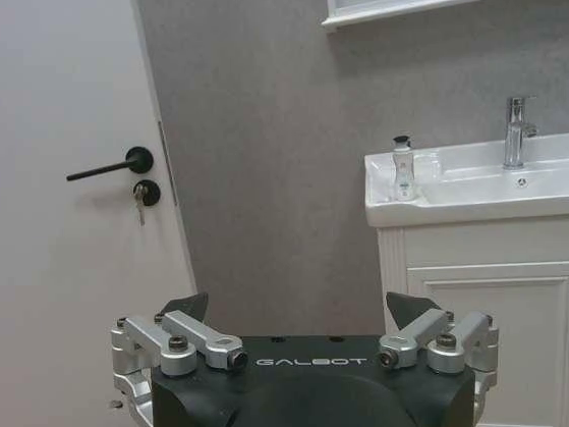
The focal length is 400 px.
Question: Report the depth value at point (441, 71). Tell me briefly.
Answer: Approximately 1112 mm.

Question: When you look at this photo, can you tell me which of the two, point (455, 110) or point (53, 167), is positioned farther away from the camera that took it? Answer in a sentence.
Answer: Point (455, 110) is the more distant one.

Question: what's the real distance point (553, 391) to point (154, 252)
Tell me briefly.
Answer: About 872 mm apart.

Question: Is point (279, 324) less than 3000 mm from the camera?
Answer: yep

